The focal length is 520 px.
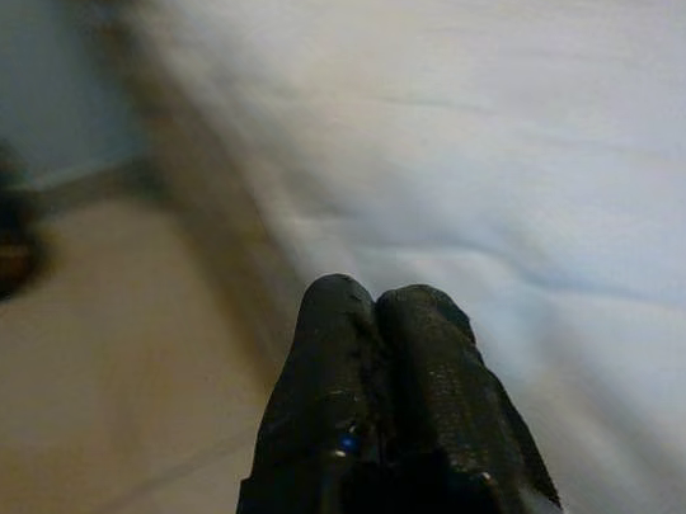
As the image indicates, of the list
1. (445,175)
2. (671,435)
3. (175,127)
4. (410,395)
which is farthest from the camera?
(175,127)

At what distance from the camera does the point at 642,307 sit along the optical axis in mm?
247

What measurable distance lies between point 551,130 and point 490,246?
10.9cm

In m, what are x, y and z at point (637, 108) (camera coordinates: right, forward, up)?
(0.202, 0.354, 0.102)

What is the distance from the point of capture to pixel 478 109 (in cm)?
36.9

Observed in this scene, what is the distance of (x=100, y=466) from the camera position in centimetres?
85.2

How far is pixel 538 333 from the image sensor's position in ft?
0.853

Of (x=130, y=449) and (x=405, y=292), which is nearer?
(x=405, y=292)

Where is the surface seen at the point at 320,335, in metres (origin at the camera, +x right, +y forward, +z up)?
(-0.003, 0.073, -0.011)

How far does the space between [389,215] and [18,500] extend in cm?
86.3

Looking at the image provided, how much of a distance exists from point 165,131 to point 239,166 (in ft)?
1.376

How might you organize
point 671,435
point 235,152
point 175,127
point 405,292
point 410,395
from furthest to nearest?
point 175,127 > point 235,152 > point 671,435 > point 405,292 > point 410,395

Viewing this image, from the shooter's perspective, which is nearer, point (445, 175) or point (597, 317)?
point (597, 317)

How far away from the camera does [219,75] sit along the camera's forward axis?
544mm

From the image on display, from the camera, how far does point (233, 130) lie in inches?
20.45

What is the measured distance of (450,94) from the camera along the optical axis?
38.5cm

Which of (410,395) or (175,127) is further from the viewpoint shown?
(175,127)

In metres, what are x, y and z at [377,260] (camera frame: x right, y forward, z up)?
(0.023, 0.342, -0.002)

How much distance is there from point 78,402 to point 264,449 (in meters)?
0.983

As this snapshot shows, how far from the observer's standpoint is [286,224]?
439 mm

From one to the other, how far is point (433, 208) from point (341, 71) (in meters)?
0.182

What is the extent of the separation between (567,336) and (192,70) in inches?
20.43

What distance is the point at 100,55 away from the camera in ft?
3.377
